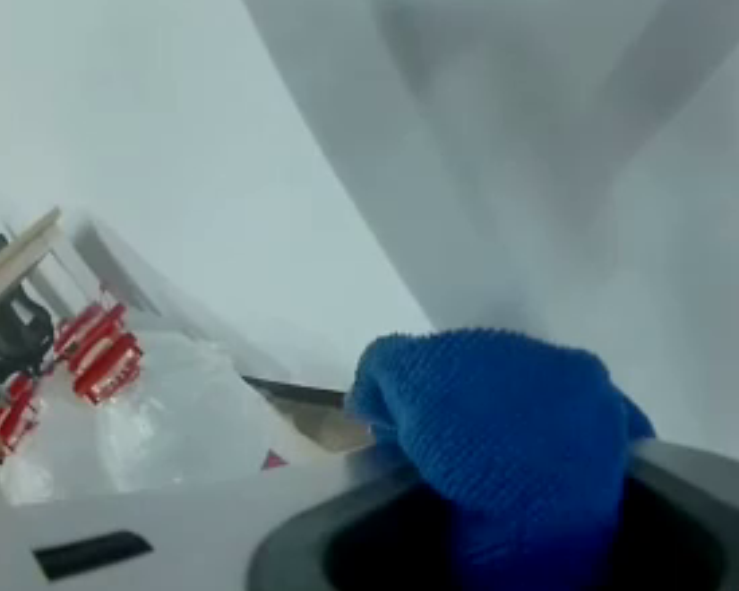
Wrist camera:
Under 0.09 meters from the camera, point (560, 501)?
Yes
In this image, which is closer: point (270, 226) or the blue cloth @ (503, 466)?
Should be the blue cloth @ (503, 466).
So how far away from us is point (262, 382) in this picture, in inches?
Point (262, 382) sits about 45.9 inches away.
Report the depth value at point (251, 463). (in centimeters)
Roughly 64.3 centimeters from the viewpoint.
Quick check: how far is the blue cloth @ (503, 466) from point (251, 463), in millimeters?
Roughly 648 millimeters.
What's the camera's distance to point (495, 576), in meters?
It's 0.071 meters away.
